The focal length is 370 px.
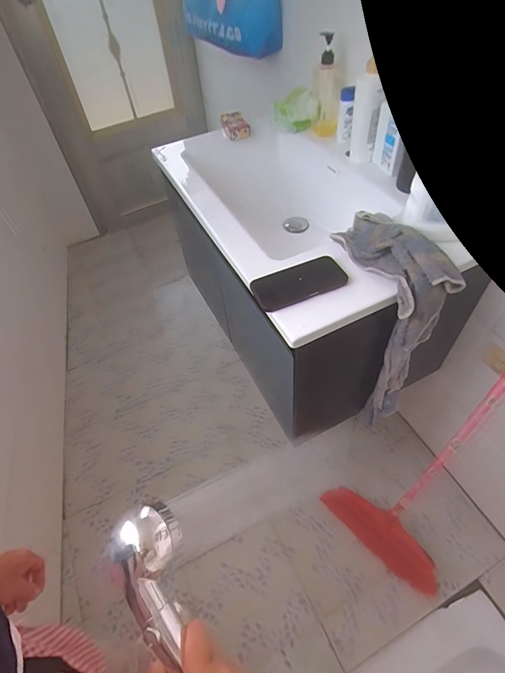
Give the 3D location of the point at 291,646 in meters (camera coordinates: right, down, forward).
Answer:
(0.107, 0.847, 1.003)

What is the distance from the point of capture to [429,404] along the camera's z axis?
1089 millimetres

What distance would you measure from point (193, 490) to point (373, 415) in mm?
700

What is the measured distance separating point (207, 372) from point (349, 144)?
0.982 meters

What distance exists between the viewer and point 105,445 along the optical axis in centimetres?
138.5

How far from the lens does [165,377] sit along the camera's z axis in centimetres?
155.1

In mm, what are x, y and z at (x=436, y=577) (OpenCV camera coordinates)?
(533, 699, 1066)

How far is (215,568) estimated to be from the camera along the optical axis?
1.125m

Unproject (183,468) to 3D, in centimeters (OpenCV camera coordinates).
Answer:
(-25.0, 47.6, 132.1)

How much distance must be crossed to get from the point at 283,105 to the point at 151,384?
111.2 cm

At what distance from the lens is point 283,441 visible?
1.357 metres

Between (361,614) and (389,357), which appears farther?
(361,614)

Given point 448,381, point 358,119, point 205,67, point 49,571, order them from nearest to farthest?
point 358,119, point 448,381, point 49,571, point 205,67

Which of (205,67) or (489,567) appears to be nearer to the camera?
(489,567)

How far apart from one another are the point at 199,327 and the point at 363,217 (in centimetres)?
110.7

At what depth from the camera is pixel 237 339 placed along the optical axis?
4.118 ft

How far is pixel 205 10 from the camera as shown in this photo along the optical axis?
1.167 meters

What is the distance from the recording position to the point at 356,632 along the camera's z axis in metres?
1.017

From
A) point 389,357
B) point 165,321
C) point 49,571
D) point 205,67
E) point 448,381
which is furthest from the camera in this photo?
point 165,321

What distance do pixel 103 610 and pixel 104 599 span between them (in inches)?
1.10

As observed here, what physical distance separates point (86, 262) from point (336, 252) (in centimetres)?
167.4

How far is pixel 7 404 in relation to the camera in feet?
3.715

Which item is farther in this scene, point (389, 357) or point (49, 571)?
point (49, 571)
